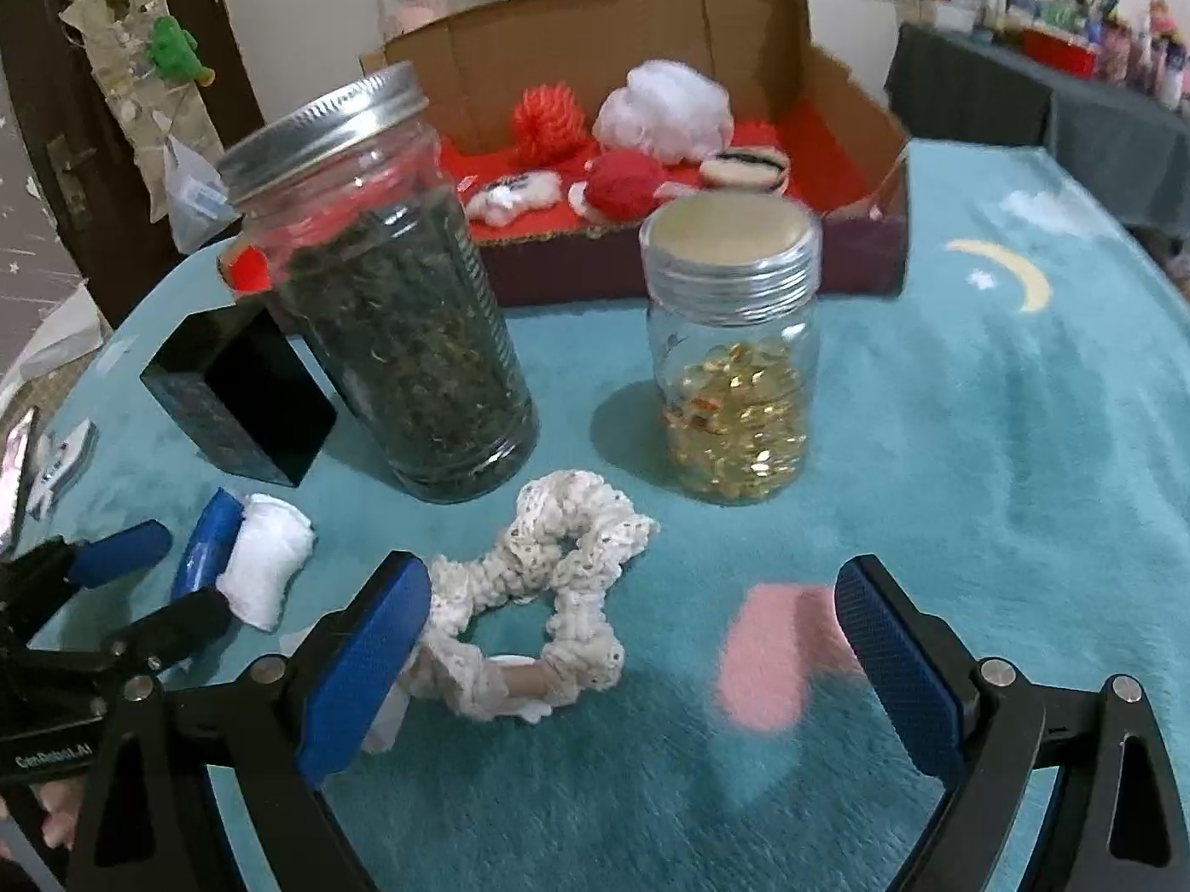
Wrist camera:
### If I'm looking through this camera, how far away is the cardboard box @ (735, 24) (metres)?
Approximately 0.316 m.

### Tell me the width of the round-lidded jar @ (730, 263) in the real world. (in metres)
0.041 m

